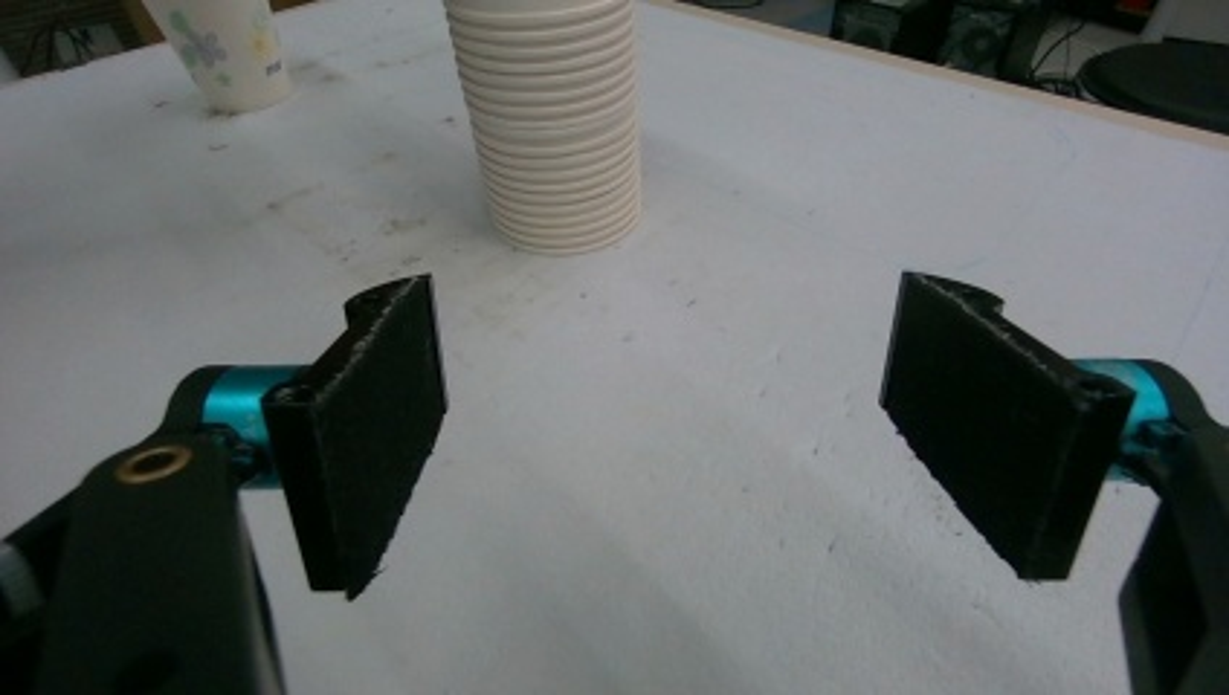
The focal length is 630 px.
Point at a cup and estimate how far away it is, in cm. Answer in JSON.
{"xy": [218, 33], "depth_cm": 37.6}
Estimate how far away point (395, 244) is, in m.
0.292
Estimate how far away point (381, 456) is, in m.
0.087
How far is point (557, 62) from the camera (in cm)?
22.5
